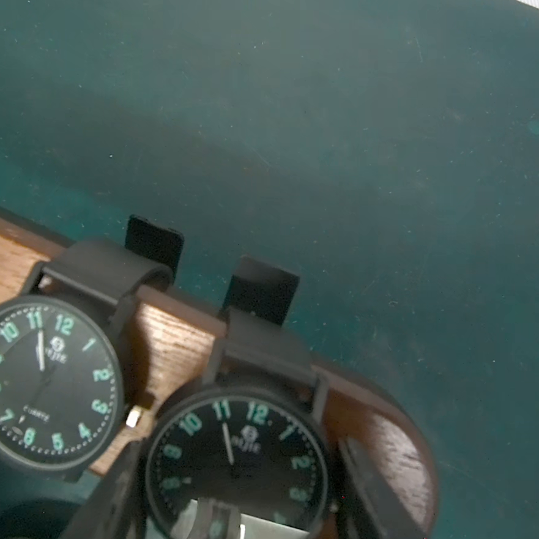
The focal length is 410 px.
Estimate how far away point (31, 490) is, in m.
0.23
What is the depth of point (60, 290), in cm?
9.9
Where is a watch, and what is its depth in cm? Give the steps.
Pixel: (235, 462)
Edge pixels: (170, 398), (330, 502)
Span in the image = sqrt((330 - 170)^2 + (502 - 398)^2) = 191 px
True span: about 3.9 cm
Depth = focal length * true span / span in the image = 410 * 3.9 / 191 = 8.4 cm
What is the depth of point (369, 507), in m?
0.07
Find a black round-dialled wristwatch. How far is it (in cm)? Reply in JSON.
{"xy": [48, 379], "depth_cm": 9.6}
